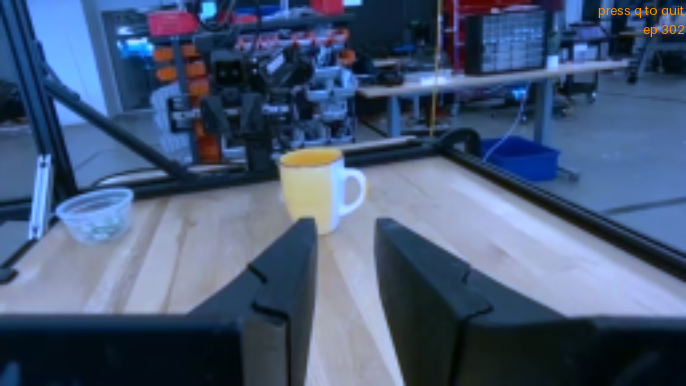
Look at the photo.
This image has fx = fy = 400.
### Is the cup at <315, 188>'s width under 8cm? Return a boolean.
False

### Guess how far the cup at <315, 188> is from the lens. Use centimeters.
50.2cm.

